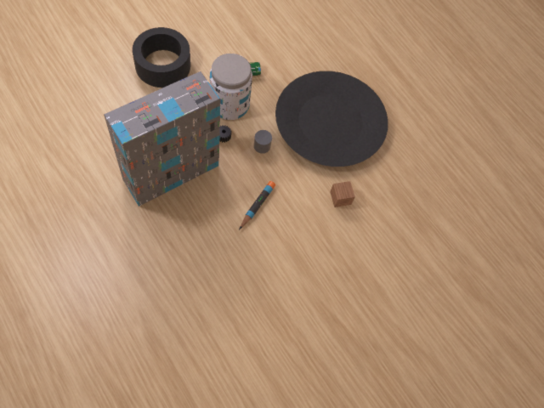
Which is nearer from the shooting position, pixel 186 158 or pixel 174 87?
pixel 174 87

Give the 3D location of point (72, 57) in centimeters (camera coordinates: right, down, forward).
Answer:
(-39.2, -28.8, 115.2)

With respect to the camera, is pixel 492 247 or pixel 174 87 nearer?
pixel 174 87

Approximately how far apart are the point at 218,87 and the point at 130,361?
1.593 feet

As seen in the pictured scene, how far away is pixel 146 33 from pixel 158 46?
40 millimetres

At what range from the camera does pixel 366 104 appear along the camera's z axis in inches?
45.52

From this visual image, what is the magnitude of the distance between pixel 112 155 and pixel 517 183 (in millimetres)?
764

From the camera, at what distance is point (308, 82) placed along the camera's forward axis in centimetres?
116.2

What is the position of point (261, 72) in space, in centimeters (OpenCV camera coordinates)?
(-2.1, -26.4, 117.9)

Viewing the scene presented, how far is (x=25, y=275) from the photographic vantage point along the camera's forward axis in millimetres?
958

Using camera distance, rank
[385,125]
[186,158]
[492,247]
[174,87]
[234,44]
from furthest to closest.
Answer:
[234,44], [385,125], [492,247], [186,158], [174,87]

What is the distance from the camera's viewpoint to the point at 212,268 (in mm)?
993

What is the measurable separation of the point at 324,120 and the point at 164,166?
0.344 meters

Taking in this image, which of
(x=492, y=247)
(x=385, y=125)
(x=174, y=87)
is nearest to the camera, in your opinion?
(x=174, y=87)

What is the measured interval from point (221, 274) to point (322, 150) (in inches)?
12.08

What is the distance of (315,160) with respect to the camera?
108.3cm

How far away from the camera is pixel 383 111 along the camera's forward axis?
1.144 metres

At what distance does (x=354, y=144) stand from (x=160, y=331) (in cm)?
49.8

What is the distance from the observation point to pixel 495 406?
3.075ft

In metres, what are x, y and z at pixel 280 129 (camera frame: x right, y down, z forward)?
(0.015, -0.140, 1.103)

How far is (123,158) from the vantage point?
90.0 cm

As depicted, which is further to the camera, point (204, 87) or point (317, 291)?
point (317, 291)

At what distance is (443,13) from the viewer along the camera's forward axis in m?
1.296
